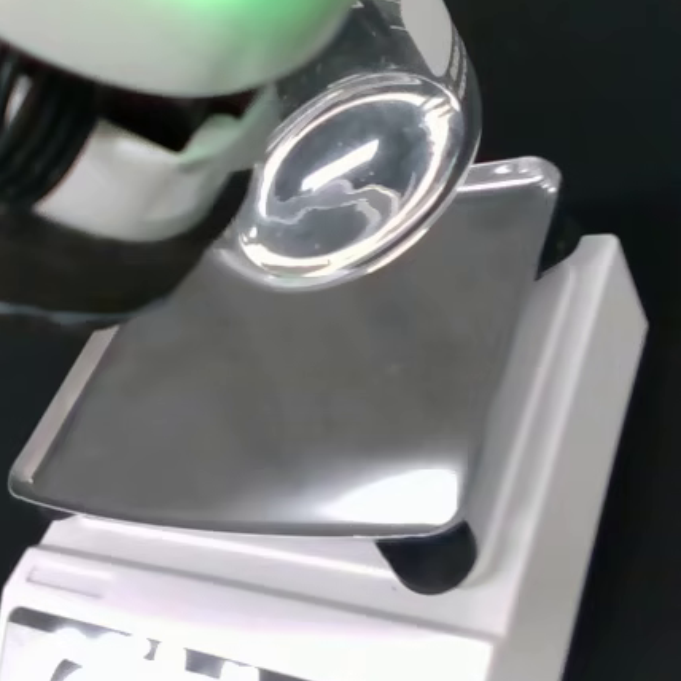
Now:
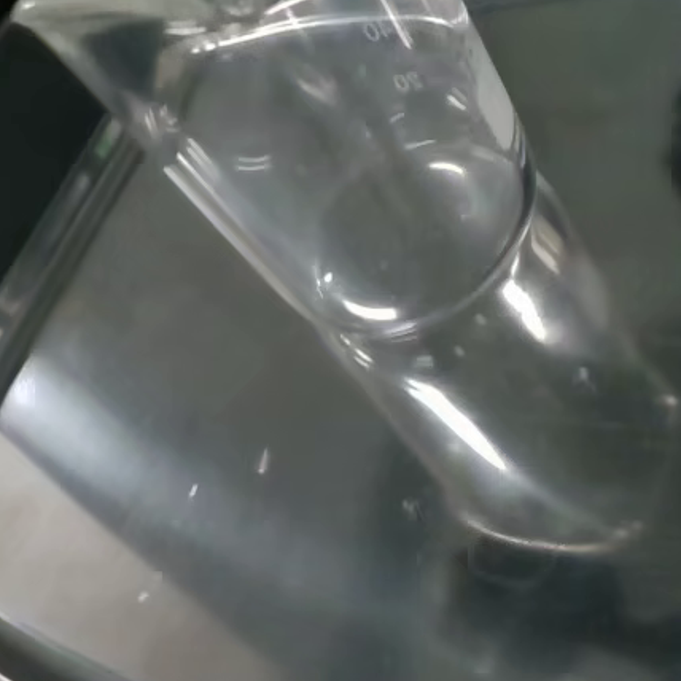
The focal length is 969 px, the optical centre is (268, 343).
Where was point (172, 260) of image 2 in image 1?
[184, 334]
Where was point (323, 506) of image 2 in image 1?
[280, 431]
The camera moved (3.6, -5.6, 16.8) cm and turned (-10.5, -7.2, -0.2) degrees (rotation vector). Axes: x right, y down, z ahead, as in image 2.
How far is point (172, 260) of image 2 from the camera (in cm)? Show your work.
In image 1: (184, 334)
Lens distortion: small
Without the rotation = (184, 334) rotated by (10.5, 7.2, 0.2) degrees = (306, 154)
Parallax in x = 306 - 172 = 134 px
Pixels from centre = 306 - 268 = 38 px
Depth = (focal length * move right - pixels from centre * move ahead) / parallax = (969 * 3.6 - 38 * 16.8) / 134 = (3488.4 - 638.4) / 134 = 2850 / 134 = 21.3 cm
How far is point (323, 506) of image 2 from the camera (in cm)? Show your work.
In image 1: (280, 431)
Lens distortion: small
Without the rotation = (280, 431) rotated by (10.5, 7.2, 0.2) degrees = (403, 253)
Parallax in y = 253 - 506 = -253 px
Pixels from centre = 253 - 343 = -90 px
Depth = (focal length * move down - pixels from centre * move ahead) / parallax = (969 * (-5.6) - (-90) * 16.8) / (-253) = (-5426.4 - (-1512)) / (-253) = -3914.4 / (-253) = 15.5 cm
